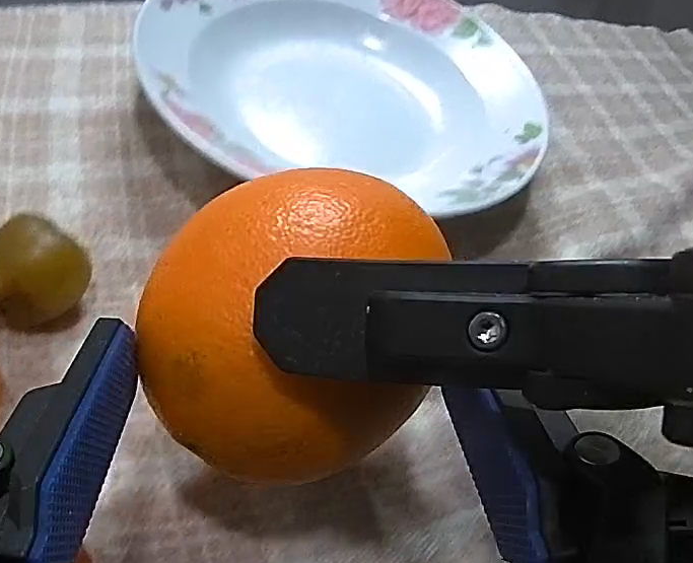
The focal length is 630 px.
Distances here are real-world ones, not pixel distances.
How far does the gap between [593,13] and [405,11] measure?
44.0cm

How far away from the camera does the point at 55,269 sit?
6.42 inches

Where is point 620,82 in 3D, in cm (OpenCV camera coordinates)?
(18.3, -12.3, 36.8)

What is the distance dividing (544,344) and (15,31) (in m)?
0.28

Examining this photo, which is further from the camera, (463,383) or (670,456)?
(670,456)

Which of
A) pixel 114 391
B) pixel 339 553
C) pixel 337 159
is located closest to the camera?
pixel 114 391

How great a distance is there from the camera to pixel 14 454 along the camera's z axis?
0.08 meters

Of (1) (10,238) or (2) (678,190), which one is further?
(2) (678,190)

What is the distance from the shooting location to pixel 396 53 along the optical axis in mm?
289

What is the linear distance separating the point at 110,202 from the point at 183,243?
10.6 cm

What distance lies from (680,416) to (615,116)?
32.7 cm

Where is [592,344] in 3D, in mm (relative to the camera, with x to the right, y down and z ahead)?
(28, 8, 67)

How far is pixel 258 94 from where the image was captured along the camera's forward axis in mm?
253

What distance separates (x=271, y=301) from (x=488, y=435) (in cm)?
4.1

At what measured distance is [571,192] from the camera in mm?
280

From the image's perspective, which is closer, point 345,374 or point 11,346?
point 345,374

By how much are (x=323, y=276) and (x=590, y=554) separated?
2.19 inches

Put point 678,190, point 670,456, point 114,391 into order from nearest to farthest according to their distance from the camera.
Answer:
point 114,391 → point 670,456 → point 678,190

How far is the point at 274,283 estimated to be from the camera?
9.8cm

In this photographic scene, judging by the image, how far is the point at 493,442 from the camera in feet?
0.31

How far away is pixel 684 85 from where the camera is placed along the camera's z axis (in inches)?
15.71

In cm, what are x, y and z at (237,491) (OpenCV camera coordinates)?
(-2.8, 5.8, 16.3)

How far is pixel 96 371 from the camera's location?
10.0 centimetres
